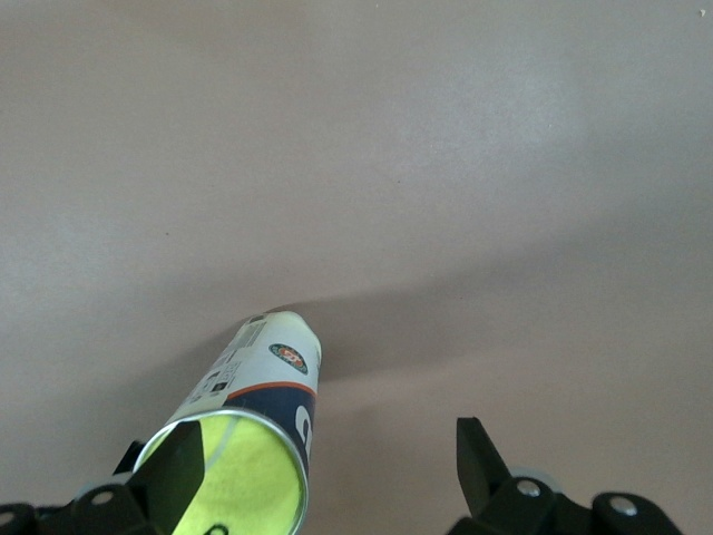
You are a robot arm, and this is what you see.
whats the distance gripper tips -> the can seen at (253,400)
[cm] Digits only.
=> 4.6
